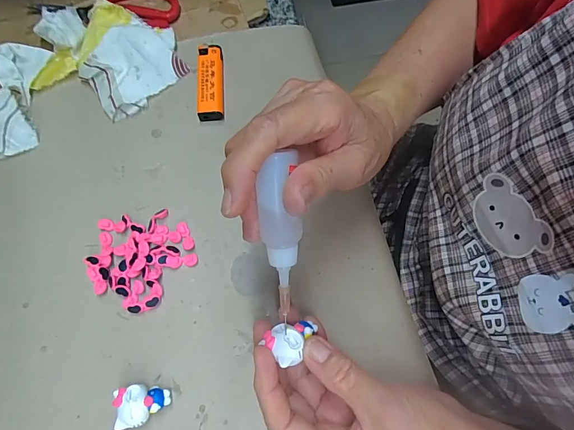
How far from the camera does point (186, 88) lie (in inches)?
14.23

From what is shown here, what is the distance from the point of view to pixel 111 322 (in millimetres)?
282

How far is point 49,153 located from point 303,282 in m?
0.26

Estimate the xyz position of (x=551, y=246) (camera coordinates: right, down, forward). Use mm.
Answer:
(141, 17, 195)

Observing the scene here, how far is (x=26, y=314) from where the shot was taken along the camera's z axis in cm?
28.5

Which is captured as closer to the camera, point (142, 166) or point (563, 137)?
point (563, 137)

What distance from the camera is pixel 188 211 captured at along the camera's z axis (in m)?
0.31

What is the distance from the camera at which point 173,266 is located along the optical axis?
293mm

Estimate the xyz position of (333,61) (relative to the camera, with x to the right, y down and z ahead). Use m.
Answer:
(0.176, -0.578, 1.385)

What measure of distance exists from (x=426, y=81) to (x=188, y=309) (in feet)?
0.83

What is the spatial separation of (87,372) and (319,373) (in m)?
0.18

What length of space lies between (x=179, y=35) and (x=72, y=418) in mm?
355

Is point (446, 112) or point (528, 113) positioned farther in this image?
point (446, 112)

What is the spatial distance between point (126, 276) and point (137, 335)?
46 mm

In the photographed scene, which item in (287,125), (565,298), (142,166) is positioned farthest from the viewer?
(142,166)

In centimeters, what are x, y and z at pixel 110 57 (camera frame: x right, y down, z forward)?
(-16.9, -15.0, 35.3)

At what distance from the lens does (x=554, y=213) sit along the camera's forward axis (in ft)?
0.61

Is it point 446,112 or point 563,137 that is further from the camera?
point 446,112

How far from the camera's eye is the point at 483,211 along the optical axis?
230mm

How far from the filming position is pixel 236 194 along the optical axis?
0.17 metres

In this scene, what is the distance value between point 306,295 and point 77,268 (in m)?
0.19

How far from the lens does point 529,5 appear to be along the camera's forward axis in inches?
9.48

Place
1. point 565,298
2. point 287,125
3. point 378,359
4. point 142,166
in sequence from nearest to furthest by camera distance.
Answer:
point 287,125
point 565,298
point 378,359
point 142,166
